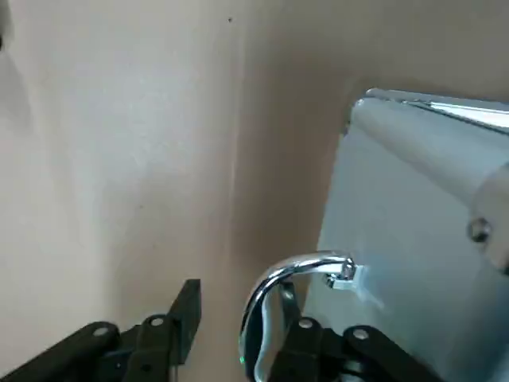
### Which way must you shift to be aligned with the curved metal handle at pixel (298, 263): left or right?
right

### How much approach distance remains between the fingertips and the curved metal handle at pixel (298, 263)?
1.0 cm

